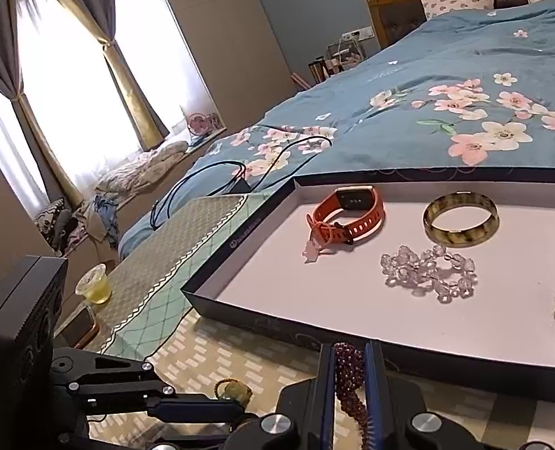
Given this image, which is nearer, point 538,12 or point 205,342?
point 205,342

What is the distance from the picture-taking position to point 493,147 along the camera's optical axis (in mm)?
466

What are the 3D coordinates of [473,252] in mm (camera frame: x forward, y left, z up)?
(235, -141, -18)

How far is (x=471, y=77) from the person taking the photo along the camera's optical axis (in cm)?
73.9

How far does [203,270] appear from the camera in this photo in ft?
1.09

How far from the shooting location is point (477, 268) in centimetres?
22.2

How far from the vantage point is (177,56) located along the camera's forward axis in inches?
96.52

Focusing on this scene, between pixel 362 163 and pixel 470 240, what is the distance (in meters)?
0.35

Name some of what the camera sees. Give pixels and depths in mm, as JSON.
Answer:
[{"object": "cup", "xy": [94, 286], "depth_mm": 443}]

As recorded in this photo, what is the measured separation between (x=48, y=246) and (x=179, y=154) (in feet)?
3.46

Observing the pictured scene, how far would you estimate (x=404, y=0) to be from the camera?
188.6cm

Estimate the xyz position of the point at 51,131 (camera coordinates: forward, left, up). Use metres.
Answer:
(2.096, 1.571, 0.664)

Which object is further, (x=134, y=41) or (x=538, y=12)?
(x=134, y=41)

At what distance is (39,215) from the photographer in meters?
1.91

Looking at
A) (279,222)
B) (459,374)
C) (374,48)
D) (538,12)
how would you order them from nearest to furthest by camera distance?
(459,374) → (279,222) → (538,12) → (374,48)

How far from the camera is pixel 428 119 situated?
591 mm

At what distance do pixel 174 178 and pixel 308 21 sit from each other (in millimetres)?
1573

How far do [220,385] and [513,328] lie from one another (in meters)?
0.20
